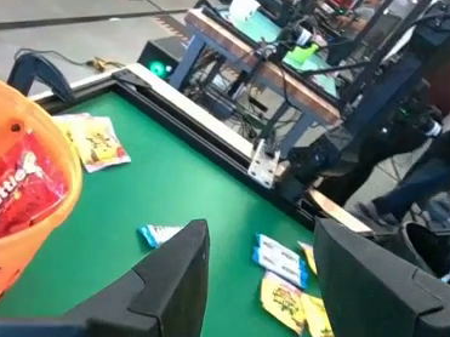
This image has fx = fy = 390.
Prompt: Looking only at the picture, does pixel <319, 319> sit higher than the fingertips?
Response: No.

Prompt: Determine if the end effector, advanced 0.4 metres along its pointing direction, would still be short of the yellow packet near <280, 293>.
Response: No.

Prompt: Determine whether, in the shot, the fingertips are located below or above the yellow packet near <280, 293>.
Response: Above.

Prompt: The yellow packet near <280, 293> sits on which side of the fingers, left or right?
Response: Right.

